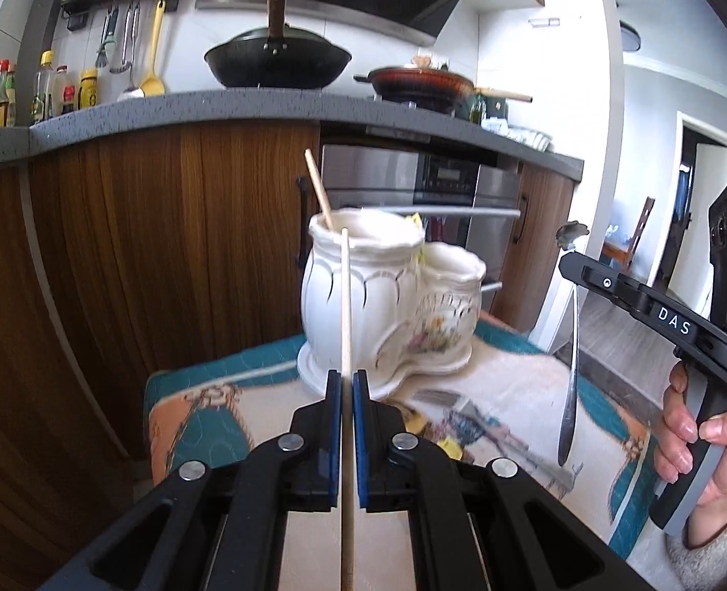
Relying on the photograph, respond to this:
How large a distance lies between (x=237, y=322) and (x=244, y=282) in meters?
0.077

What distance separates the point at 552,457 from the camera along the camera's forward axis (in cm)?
21.9

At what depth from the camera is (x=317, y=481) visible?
0.064m

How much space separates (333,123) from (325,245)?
33.9 cm

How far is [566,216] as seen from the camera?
40.21 inches

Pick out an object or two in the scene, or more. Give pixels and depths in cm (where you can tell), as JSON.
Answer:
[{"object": "patterned cloth", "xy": [225, 420], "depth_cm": 22.7}, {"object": "spoon", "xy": [571, 394]}, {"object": "white ceramic double-pot holder", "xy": [389, 297], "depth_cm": 21.3}, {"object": "grey counter", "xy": [246, 107], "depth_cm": 34.9}, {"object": "metal utensil", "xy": [446, 399], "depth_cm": 28.4}]

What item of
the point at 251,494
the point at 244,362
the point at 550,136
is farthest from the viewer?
the point at 550,136

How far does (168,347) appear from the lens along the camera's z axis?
460 mm

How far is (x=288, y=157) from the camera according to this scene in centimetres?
44.0

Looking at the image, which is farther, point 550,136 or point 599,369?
point 599,369

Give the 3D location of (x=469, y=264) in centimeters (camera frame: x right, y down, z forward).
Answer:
(10.2, -3.0, 29.3)

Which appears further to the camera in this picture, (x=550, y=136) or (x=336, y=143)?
(x=550, y=136)

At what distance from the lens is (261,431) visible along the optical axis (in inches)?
8.89

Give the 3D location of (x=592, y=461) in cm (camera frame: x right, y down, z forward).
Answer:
(22.0, 15.3, 20.7)

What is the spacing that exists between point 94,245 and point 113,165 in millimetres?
119

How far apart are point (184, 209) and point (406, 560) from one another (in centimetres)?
47.6

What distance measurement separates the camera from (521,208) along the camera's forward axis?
2.676ft

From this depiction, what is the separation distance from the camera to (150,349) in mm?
442
